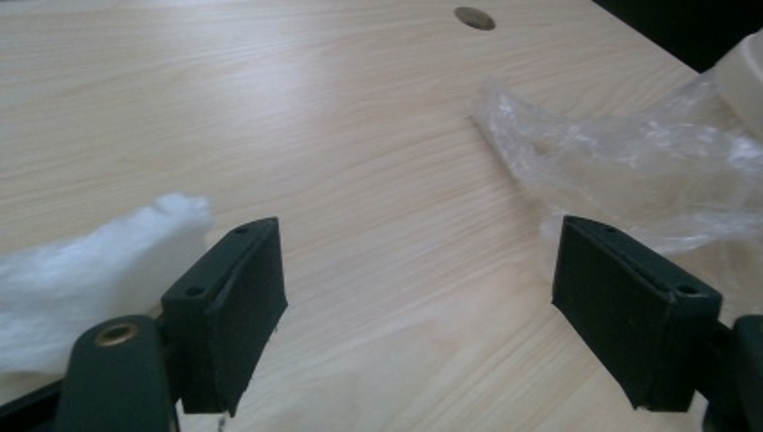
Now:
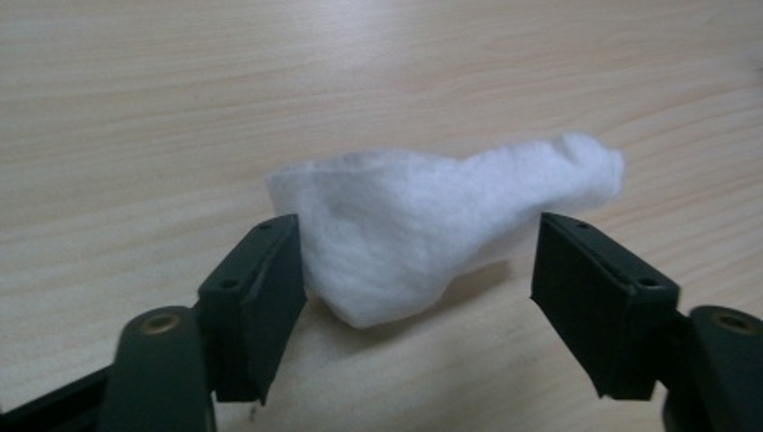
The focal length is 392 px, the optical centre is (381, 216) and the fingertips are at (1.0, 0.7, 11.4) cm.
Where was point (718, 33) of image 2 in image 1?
[440, 94]
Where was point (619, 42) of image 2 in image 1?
[355, 110]
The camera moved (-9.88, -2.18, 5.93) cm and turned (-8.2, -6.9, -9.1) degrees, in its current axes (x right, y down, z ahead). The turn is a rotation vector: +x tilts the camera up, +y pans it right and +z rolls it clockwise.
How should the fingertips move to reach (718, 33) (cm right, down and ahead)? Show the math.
In image 1: (440, 94)
Lens distortion: small
With the camera's turn undone = (440, 94) rotated by (8.2, 6.9, 9.1) degrees = (519, 41)
Parallax in x = 519 - 718 = -199 px
Pixels from centre = 519 - 381 = 138 px
Depth = (focal length · move right - pixels from centre · move ahead) / parallax = (392 · (-9.88) - 138 · 5.93) / (-199) = (-3872.96 - 818.34) / (-199) = -4691.3 / (-199) = 23.6 cm
Right of the camera ≈ 20.5 cm
Down from the camera ≈ -11.1 cm
From the fingertips = (right, down, depth) - fingertips = (20.5, -11.1, 23.6) - (1.0, 0.7, 11.4) = (19.5, -11.8, 12.2) cm
Between the fingers? no
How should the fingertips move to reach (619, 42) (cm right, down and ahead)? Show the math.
In image 1: (355, 110)
Lens distortion: small
With the camera's turn undone = (355, 110) rotated by (8.2, 6.9, 9.1) degrees = (425, 48)
Parallax in x = 425 - 619 = -194 px
Pixels from centre = 425 - 381 = 44 px
Depth = (focal length · move right - pixels from centre · move ahead) / parallax = (392 · (-9.88) - 44 · 5.93) / (-194) = (-3872.96 - 260.92) / (-194) = -4133.88 / (-194) = 21.3 cm
Right of the camera ≈ 13.1 cm
Down from the camera ≈ -9.6 cm
From the fingertips = (right, down, depth) - fingertips = (13.1, -9.6, 21.3) - (1.0, 0.7, 11.4) = (12.1, -10.3, 9.9) cm
Between the fingers? no
